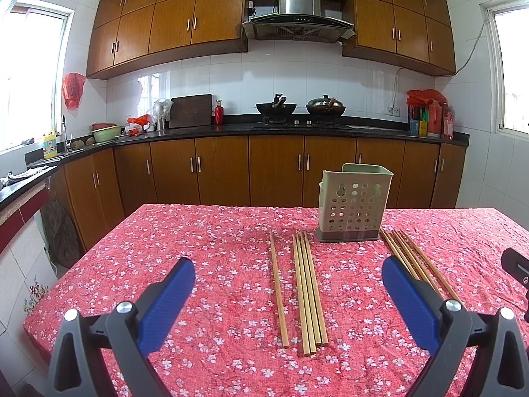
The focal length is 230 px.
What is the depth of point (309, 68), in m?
1.83
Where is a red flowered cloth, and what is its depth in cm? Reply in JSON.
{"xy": [222, 362], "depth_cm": 18.8}
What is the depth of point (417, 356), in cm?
18.4
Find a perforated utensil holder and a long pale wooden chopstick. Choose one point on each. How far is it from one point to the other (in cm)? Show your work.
Perforated utensil holder: at (355, 193), depth: about 40.1 cm
Long pale wooden chopstick: at (273, 251), depth: about 39.6 cm
Offset in the image plane: about 18.1 cm
Depth offset = 40.1 - 39.6 = 0.5 cm
Distance = sqrt(offset in the image plane^2 + depth offset^2) = sqrt(18.1^2 + 0.5^2) = 18.1 cm
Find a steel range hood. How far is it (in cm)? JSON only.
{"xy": [300, 19], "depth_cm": 129.7}
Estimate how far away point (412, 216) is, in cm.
55.1
